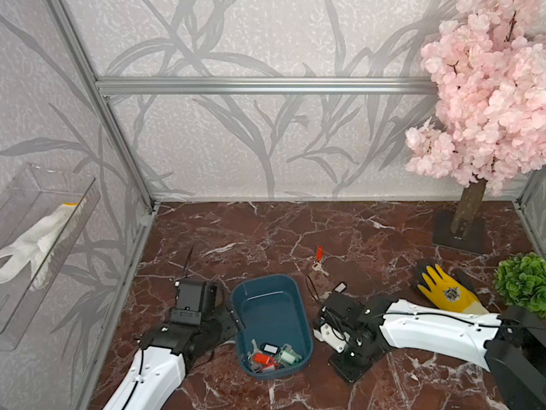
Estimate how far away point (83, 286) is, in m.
0.951
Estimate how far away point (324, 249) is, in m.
1.115
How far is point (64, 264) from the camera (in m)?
0.694
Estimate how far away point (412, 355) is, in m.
0.917
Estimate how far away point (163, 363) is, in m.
0.537
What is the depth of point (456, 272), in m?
1.058
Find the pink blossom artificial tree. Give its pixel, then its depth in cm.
(515, 80), 62.9 cm
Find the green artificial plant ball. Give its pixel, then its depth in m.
(532, 279), 0.877 m
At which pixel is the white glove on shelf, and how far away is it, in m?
(36, 249), 0.644 m
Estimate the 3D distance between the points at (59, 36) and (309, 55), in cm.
54.1
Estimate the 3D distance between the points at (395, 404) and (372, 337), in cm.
29.6
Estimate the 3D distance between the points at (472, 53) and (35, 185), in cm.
86.8
